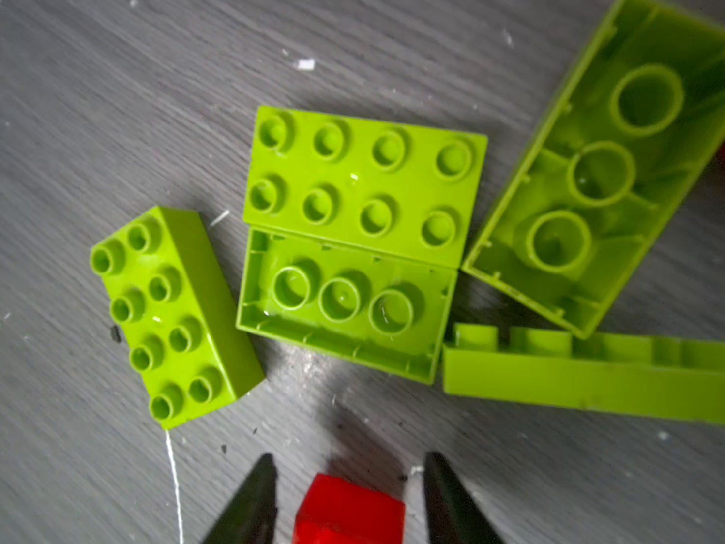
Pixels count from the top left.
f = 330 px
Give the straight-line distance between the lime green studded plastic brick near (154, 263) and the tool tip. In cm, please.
8
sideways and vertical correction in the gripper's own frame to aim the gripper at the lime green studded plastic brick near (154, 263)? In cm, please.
left 6 / up 4
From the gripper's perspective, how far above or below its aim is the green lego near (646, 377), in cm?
up 4
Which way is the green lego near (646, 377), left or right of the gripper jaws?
right
